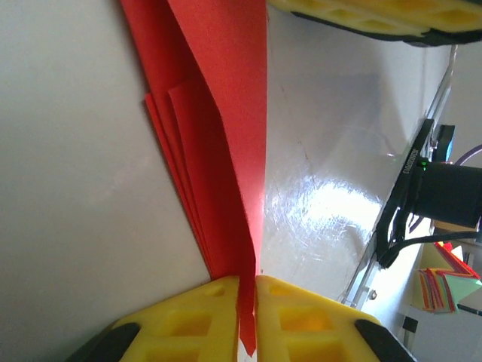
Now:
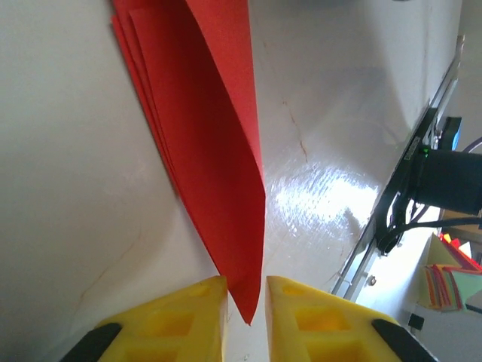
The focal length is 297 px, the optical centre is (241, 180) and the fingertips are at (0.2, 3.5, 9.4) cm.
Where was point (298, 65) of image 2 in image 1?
[312, 104]
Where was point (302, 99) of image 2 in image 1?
[315, 136]
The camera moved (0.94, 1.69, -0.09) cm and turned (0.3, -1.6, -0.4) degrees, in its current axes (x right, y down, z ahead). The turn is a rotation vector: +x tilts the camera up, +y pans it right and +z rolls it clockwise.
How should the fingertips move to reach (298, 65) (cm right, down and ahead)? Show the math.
Same point in image 1: (312, 104)
Lens distortion: small
Without the rotation = (312, 104) rotated by (-0.3, 1.6, 0.4) degrees = (321, 106)
Shift in y = 106 − 65 = 41 px
Pixels from centre = 106 − 180 = -74 px
Depth = (focal length × move down − pixels from centre × move ahead) / shift = (297 × 1.69 − (-74) × (-0.09)) / 41 = (501.93 − 6.66) / 41 = 495.27 / 41 = 12.1 cm
Right of the camera = (x − centre x) × depth / focal length = (298 − 241) × 12.1 / 297 = 2.3 cm
Down from the camera = (y − centre y) × depth / focal length = (65 − 180) × 12.1 / 297 = -4.7 cm
Offset = (right, down, depth) − fingertips = (2.3, -4.7, 12.1) − (0.2, 3.5, 9.4) = (2.1, -8.2, 2.7) cm
Between the fingers? no
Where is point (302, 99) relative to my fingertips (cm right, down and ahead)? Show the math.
Same point in image 1: (315, 136)
Lens distortion: small
Without the rotation = (315, 136) rotated by (-0.3, 1.6, 0.4) degrees = (324, 138)
Shift in y = 138 − 99 = 39 px
Pixels from centre = 138 − 180 = -42 px
Depth = (focal length × move down − pixels from centre × move ahead) / shift = (297 × 1.69 − (-42) × (-0.09)) / 39 = (501.93 − 3.78) / 39 = 498.15 / 39 = 12.8 cm
Right of the camera = (x − centre x) × depth / focal length = (302 − 241) × 12.8 / 297 = 2.6 cm
Down from the camera = (y − centre y) × depth / focal length = (99 − 180) × 12.8 / 297 = -3.5 cm
Offset = (right, down, depth) − fingertips = (2.6, -3.5, 12.8) − (0.2, 3.5, 9.4) = (2.4, -7.0, 3.4) cm
Between the fingers? no
